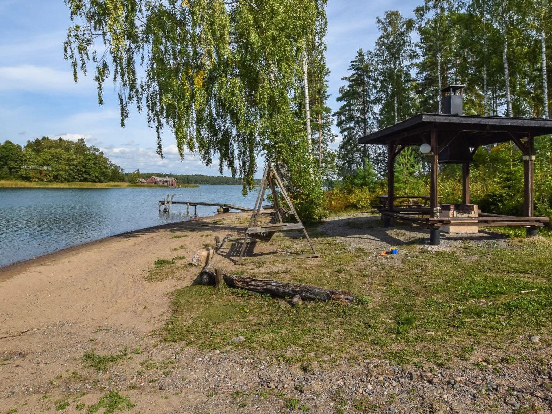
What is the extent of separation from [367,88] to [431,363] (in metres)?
36.8

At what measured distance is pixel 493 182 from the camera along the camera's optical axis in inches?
516

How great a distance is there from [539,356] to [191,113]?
10.6m

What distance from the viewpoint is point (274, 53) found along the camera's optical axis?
11222 mm

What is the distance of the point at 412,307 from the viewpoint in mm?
5343

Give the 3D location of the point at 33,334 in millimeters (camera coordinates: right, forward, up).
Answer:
(-3898, 5793, -2044)

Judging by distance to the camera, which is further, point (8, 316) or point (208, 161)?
point (208, 161)

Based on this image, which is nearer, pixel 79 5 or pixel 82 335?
pixel 82 335

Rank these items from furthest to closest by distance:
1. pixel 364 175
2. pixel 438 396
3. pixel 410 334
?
pixel 364 175 > pixel 410 334 > pixel 438 396

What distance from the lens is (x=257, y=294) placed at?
645 centimetres

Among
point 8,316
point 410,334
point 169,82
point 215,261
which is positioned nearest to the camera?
point 410,334

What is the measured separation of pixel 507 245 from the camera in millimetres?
9046

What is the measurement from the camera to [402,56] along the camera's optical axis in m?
29.0

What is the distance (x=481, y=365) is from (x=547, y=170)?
11.5 metres

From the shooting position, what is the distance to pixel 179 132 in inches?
440

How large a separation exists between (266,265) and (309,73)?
12586 mm

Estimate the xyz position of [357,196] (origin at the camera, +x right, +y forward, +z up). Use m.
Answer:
(4.22, 17.69, 0.57)

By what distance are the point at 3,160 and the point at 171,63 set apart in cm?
8738

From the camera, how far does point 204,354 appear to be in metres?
4.44

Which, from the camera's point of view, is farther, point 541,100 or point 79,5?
point 541,100

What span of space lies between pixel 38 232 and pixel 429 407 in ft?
74.7

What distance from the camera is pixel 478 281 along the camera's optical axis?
6.35 metres

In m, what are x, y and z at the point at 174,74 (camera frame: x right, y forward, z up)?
(-3.23, 10.85, 4.23)
